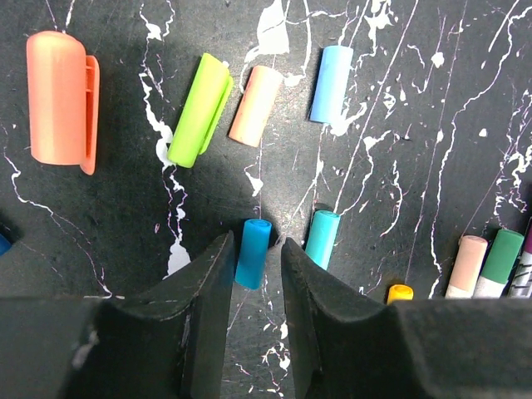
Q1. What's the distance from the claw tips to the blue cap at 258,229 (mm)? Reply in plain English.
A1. Close to 10 mm.

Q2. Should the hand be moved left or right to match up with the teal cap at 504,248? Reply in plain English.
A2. Right, as far as I can tell.

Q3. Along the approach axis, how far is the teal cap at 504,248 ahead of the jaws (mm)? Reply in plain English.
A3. 18 mm from the fingertips.

